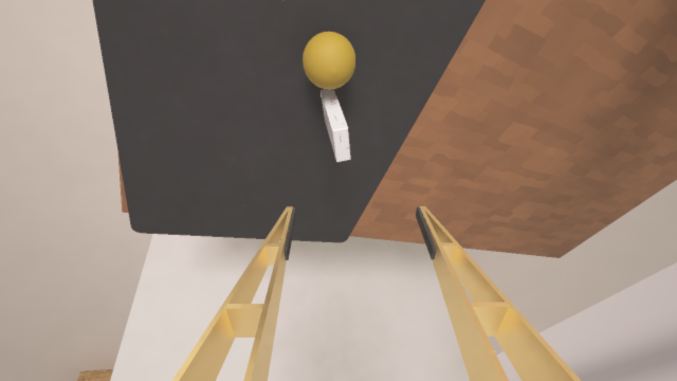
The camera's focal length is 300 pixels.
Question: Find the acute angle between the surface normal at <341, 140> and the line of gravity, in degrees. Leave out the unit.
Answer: 1

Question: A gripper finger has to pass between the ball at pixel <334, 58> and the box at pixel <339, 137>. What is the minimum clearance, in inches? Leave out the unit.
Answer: 0.5

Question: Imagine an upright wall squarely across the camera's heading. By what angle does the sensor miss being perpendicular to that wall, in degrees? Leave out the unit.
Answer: 47

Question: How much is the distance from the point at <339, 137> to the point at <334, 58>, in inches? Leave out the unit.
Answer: 2.1

